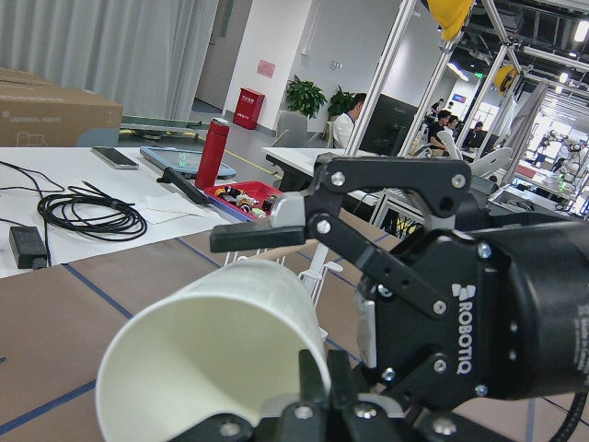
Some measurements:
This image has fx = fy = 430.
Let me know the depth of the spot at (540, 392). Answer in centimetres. 16.5
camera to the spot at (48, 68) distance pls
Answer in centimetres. 336.2
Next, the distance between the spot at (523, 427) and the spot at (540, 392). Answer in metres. 0.647
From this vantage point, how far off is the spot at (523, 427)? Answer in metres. 0.688
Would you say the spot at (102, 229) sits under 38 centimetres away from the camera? Nope
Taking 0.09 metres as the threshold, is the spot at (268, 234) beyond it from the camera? Yep
